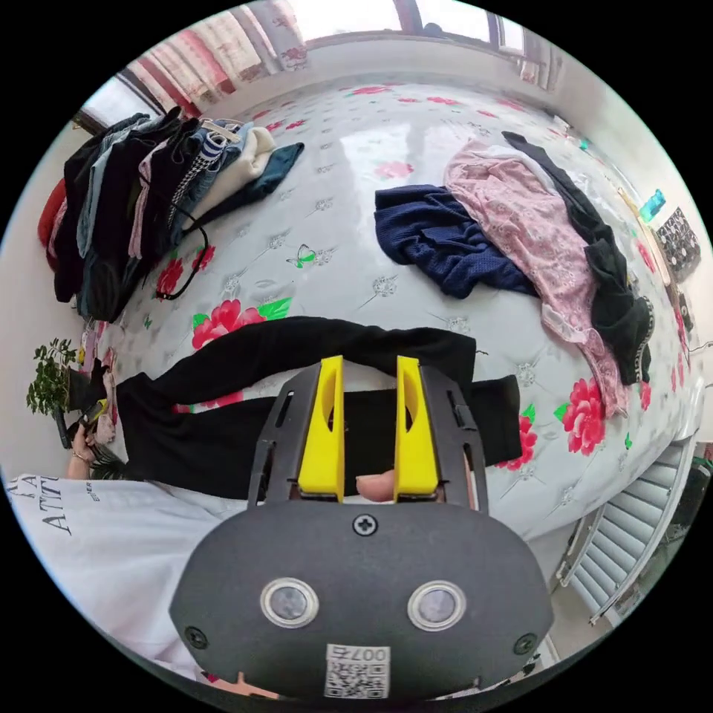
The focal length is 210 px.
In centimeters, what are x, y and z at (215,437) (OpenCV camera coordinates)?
(-26.1, 13.9, 31.7)

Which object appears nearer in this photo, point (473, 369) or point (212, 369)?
point (473, 369)

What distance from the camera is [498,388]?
253mm

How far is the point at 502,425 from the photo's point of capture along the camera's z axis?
0.814 ft

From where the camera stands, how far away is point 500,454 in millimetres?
242

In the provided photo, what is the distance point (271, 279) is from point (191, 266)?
1.008ft

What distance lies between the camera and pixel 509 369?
10.23 inches

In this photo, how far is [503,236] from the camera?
258 mm

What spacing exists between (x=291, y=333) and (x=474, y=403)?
28.0 cm

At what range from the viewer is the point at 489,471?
0.244m

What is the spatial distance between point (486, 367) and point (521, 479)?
0.191m

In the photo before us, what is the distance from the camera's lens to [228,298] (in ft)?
1.191

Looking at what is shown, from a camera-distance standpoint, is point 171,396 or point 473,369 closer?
point 473,369

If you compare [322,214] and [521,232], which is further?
[322,214]

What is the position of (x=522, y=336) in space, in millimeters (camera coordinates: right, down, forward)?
(258, -41, 262)

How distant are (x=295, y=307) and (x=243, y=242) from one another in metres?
0.243

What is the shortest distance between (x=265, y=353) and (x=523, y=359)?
39.9 cm

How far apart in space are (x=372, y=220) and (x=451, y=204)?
5.78 inches

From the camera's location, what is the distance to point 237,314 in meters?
0.351

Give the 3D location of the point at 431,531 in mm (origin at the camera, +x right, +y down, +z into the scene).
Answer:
(19, 42, 40)

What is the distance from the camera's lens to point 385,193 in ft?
1.014
